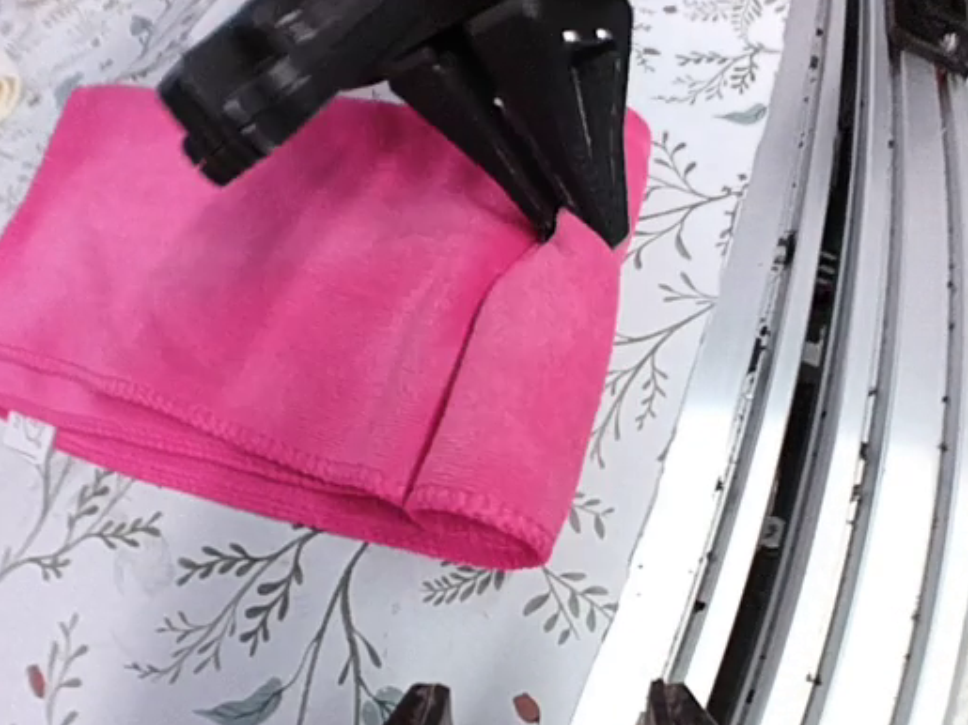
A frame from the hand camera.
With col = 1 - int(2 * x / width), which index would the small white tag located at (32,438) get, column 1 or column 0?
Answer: column 1
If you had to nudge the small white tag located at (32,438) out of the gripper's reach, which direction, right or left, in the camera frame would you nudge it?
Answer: left
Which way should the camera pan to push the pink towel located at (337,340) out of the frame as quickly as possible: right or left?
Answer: right
